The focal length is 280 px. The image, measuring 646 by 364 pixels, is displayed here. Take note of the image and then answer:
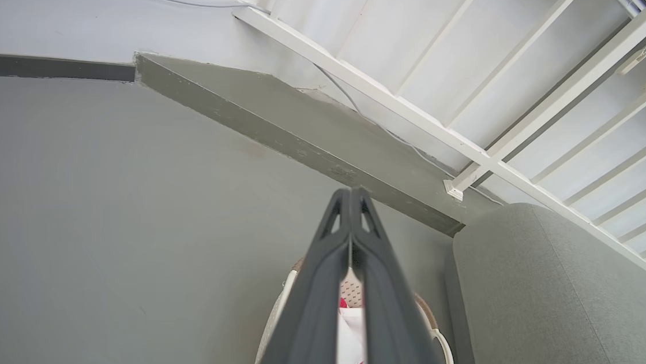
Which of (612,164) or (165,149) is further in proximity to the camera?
(612,164)

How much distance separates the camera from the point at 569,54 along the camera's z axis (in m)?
0.845

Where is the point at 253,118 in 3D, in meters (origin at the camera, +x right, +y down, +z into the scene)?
(-0.181, -0.167, 0.748)

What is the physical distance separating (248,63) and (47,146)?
0.522 m

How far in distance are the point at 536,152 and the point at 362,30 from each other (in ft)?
2.610

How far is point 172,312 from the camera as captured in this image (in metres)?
0.449

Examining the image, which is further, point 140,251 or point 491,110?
point 491,110

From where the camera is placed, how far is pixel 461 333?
0.585 metres

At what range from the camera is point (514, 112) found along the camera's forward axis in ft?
3.259

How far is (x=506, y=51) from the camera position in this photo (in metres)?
0.890

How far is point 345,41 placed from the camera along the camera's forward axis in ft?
2.386

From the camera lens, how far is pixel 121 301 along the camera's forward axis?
1.406 ft

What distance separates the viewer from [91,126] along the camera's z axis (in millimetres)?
589

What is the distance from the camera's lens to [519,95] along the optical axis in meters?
0.956

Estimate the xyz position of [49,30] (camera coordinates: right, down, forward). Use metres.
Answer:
(-0.540, -0.298, 0.552)

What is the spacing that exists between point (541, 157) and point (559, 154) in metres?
0.057

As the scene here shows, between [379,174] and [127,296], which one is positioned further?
[379,174]

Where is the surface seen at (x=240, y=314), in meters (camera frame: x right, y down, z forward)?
(-0.142, 0.229, 0.492)

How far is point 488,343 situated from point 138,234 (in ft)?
2.176

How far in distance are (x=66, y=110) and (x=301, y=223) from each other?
54.1cm

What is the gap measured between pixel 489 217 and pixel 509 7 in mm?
661

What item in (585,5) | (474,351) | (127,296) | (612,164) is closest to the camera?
(127,296)

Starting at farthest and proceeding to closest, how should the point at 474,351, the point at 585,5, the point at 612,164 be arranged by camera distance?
the point at 612,164 > the point at 585,5 > the point at 474,351
